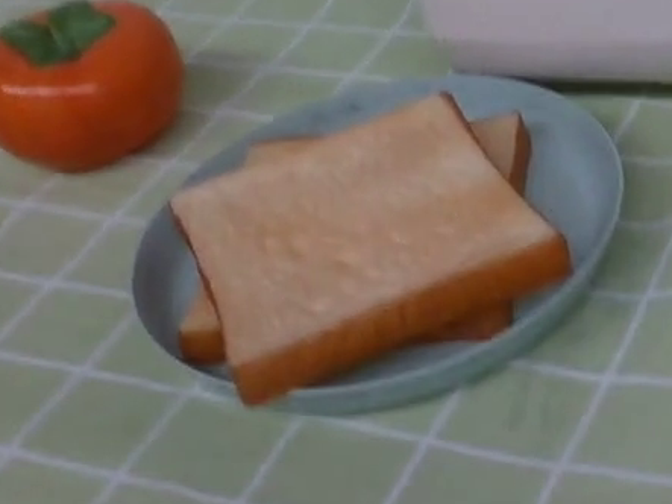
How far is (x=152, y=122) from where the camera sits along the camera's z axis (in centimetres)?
63.9

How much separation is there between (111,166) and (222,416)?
0.190 m

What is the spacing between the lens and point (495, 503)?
0.431 m

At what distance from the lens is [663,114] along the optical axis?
562 millimetres

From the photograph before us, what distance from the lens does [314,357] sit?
46.3 cm

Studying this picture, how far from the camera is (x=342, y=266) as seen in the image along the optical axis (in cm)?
48.8

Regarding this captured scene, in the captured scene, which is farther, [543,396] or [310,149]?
[310,149]

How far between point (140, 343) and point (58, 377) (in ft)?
0.103

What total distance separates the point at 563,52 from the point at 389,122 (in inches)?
3.10

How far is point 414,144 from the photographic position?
535 mm

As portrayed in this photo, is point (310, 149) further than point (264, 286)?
Yes

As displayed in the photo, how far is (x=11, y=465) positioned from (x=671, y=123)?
0.282m

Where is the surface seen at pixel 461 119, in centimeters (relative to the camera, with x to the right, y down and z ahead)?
(4.9, -5.2, 54.0)

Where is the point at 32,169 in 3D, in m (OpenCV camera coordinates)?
(-0.137, -0.039, 0.668)

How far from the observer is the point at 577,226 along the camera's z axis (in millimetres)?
514

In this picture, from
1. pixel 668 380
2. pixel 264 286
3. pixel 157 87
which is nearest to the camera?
pixel 668 380

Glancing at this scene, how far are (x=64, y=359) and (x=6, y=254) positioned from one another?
8.6 centimetres

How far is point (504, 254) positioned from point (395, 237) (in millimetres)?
44

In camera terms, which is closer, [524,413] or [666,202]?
[524,413]

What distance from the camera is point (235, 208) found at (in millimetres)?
534

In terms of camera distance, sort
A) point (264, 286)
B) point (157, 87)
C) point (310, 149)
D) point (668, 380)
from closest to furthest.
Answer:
1. point (668, 380)
2. point (264, 286)
3. point (310, 149)
4. point (157, 87)

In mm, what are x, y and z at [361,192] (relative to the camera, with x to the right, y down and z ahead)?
(10, -22, 521)

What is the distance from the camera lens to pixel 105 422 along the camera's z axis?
1.686 feet
